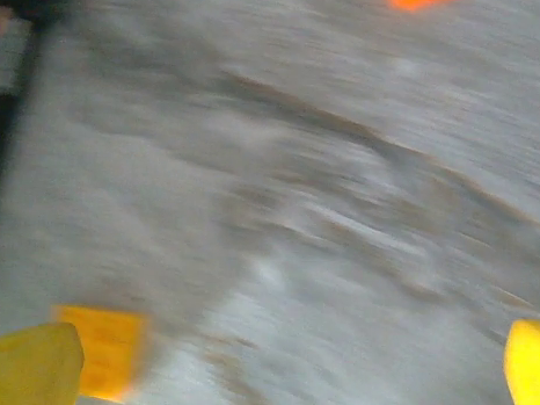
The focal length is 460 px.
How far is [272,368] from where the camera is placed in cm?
19.5

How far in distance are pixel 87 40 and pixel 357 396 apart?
209 mm

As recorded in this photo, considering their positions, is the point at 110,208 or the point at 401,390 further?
the point at 110,208

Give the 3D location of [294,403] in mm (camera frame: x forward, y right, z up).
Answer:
(192, 10, -83)

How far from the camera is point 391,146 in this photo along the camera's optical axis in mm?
208

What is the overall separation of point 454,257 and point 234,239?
0.097 meters

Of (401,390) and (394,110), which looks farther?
(394,110)

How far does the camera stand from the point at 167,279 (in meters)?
0.204

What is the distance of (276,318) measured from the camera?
0.650 feet

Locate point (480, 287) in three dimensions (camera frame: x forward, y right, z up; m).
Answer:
(0.195, 0.091, -0.037)

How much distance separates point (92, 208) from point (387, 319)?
0.462 ft

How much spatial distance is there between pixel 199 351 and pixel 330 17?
16.7 centimetres

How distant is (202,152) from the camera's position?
0.697ft

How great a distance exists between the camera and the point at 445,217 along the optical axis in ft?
0.659

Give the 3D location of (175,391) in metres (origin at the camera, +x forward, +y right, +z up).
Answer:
(0.196, -0.040, -0.079)

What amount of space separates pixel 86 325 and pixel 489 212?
178 millimetres

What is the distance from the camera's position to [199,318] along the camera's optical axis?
7.88 inches

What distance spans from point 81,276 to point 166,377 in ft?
0.190

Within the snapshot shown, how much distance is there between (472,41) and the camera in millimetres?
214

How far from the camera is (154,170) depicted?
0.697 ft
